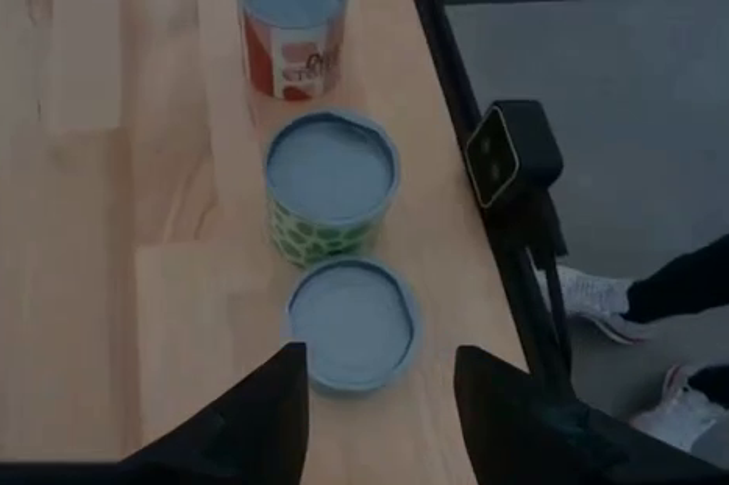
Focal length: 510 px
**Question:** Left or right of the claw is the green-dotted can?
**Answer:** Left

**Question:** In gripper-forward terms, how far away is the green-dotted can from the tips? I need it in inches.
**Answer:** 5.8 inches

